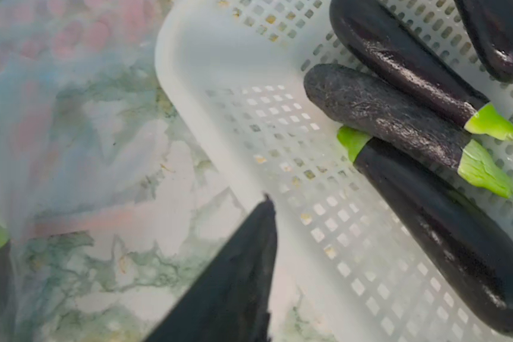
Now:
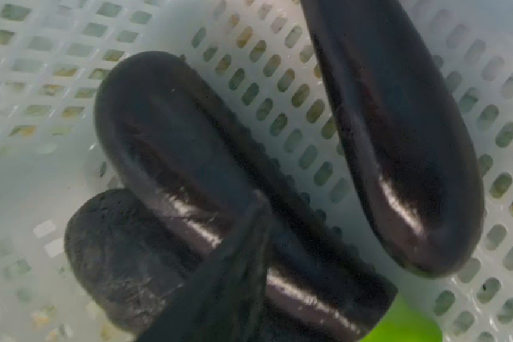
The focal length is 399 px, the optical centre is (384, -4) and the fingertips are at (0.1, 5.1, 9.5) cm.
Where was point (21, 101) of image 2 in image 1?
[288, 7]
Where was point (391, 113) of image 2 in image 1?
[490, 7]
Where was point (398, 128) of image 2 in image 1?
[494, 13]
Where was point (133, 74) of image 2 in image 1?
out of view
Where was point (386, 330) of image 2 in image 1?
[486, 115]
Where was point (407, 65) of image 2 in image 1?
out of view
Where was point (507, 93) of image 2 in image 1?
out of view
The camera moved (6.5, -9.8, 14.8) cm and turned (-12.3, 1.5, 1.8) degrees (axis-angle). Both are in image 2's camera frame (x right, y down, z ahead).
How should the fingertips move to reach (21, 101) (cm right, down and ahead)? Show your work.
In image 1: (288, 7)
Lens distortion: small
Corrected for the turn = (288, 7) rotated by (12.3, -1.5, -1.8) degrees = (274, -76)
Parallax in x = 274 − 21 = 253 px
Pixels from centre = 274 − 384 = -110 px
Depth = (focal length × move right − pixels from centre × move ahead) ÷ parallax = (399 × 6.5 − (-110) × 14.8) ÷ 253 = (2593.5 − (-1628)) ÷ 253 = 4221.5 ÷ 253 = 16.7 cm
Right of the camera ≈ -15.3 cm
Down from the camera ≈ 4.1 cm
Offset = (right, down, depth) − fingertips = (-15.3, 4.1, 16.7) − (0.1, 5.1, 9.5) = (-15.4, -1.0, 7.2) cm
Is that point where the fingertips would close? no
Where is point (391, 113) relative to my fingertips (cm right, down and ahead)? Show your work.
In image 1: (490, 7)
Lens distortion: small
Corrected for the turn = (490, 7) rotated by (12.3, -1.5, -1.8) degrees = (480, -83)
Parallax in y = -83 − 113 = -196 px
Pixels from centre = -83 − (-4) = -79 px
Depth = (focal length × move down − pixels from centre × move ahead) ÷ parallax = (399 × (-9.8) − (-79) × 14.8) ÷ (-196) = (-3910.2 − (-1169.2)) ÷ (-196) = -2741 ÷ (-196) = 14.0 cm
Right of the camera ≈ 0.3 cm
Down from the camera ≈ 3.8 cm
Offset = (right, down, depth) − fingertips = (0.3, 3.8, 14.0) − (0.1, 5.1, 9.5) = (0.2, -1.3, 4.5) cm
Is that point where the fingertips would close? no
